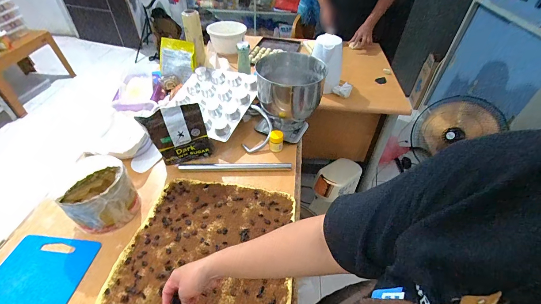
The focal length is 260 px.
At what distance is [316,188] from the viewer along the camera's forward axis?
48.04 inches

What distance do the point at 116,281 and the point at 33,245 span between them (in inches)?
10.08

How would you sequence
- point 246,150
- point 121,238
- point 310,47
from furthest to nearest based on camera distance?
1. point 310,47
2. point 246,150
3. point 121,238

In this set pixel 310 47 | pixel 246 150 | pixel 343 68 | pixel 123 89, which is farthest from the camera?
pixel 310 47

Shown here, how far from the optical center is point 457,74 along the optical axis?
1886 millimetres

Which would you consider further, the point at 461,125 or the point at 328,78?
the point at 461,125

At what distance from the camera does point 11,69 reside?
2.073 m

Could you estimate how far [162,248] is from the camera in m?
0.622

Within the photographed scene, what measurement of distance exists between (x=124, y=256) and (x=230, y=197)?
282 millimetres

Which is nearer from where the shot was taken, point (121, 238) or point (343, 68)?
point (121, 238)

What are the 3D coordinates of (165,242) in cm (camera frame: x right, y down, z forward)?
(-25.7, 22.1, 63.5)

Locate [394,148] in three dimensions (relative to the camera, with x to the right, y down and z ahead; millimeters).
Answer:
(957, -29, 2013)

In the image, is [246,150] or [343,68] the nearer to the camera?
[246,150]

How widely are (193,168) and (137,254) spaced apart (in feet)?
0.927

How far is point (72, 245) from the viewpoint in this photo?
2.079 ft

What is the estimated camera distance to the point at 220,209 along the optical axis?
0.705 m

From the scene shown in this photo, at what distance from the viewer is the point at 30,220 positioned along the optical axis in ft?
2.194

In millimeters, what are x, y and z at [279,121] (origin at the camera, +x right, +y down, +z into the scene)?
(31, -104, 882)

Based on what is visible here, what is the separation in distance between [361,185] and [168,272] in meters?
1.218

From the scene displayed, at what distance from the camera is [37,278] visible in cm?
59.1

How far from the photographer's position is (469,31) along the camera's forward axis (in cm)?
176.1

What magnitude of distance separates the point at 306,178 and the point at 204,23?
1.114m

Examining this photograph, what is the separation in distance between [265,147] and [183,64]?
49.1 centimetres
